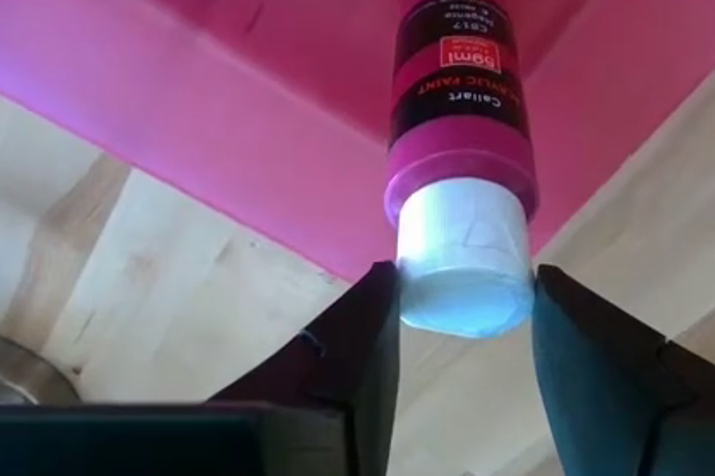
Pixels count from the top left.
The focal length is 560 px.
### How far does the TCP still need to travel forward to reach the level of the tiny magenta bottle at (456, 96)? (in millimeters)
23 mm

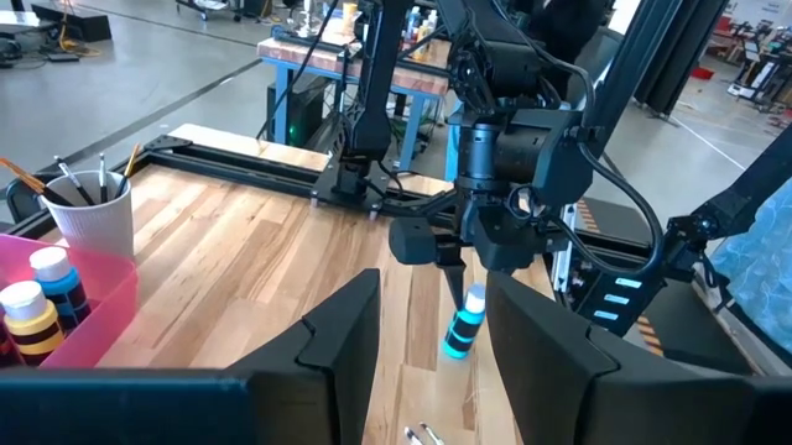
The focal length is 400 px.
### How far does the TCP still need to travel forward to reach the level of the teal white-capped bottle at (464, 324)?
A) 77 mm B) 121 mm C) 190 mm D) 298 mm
D

